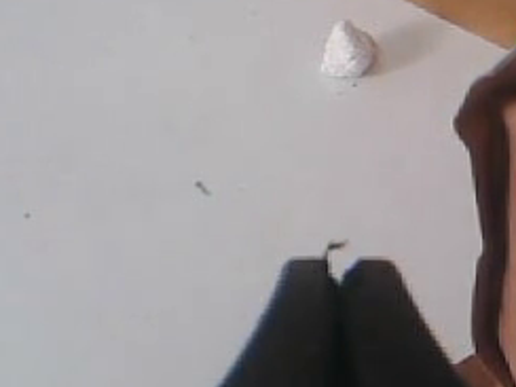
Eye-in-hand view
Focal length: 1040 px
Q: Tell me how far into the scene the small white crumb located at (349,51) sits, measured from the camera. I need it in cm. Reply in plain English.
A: Relative to the camera, the small white crumb located at (349,51) sits at a depth of 35.0 cm.
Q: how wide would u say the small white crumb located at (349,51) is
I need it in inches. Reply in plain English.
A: A grasp on the small white crumb located at (349,51) requires a jaw opening of about 0.7 in.
